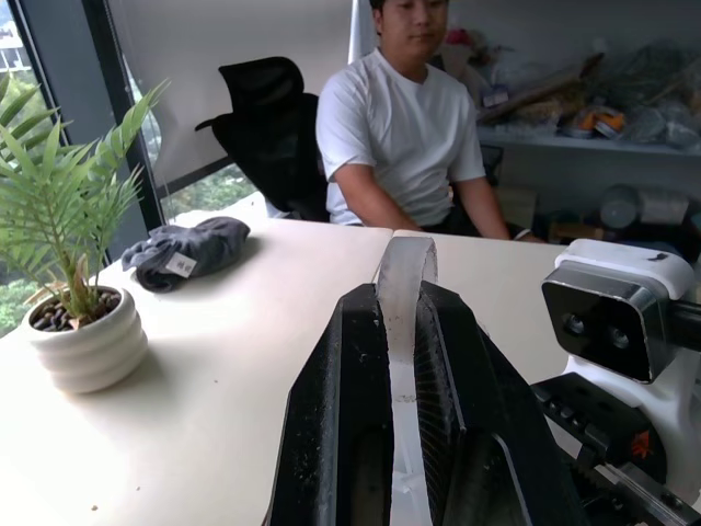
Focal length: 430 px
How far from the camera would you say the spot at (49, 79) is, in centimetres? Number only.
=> 90.3
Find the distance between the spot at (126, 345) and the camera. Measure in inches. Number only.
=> 16.2
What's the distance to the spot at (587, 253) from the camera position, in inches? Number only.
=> 6.3
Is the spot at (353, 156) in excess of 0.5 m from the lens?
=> Yes.
